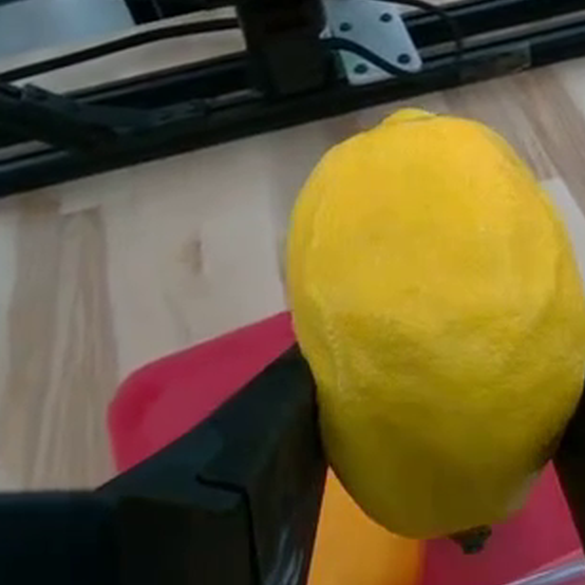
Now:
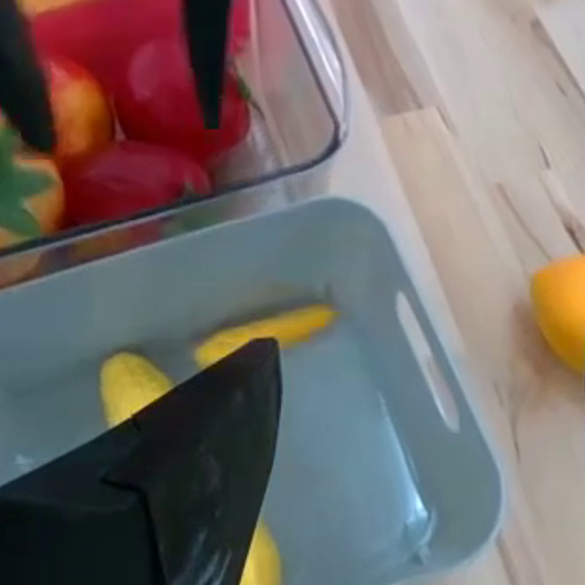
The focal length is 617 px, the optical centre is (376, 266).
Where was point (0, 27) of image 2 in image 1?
moved
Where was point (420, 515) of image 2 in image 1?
out of view
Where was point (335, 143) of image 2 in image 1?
out of view
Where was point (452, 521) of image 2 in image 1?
out of view
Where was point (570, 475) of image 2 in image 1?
out of view
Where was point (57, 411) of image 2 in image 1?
out of view
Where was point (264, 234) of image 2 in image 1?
out of view
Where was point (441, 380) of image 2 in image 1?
out of view
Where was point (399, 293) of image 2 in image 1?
out of view
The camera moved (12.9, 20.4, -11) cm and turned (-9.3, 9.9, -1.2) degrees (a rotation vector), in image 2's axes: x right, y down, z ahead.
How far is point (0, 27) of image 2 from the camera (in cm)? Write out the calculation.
In image 1: it moved, so can't triangulate
Estimated depth: about 11.9 cm
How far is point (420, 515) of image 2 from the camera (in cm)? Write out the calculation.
In image 1: out of view, so can't triangulate
Estimated depth: about 25.6 cm
